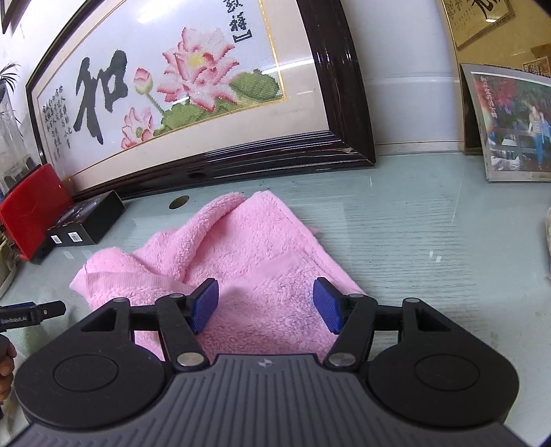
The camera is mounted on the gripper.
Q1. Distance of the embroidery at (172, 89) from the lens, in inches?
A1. 12.7 inches

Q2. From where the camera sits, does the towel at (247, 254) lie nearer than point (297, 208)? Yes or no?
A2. Yes

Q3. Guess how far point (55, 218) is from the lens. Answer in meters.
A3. 0.437 meters

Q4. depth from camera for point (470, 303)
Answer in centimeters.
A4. 12.5 centimeters

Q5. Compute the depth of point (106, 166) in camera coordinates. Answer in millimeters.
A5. 443 millimeters

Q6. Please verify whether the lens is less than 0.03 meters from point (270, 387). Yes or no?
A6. No

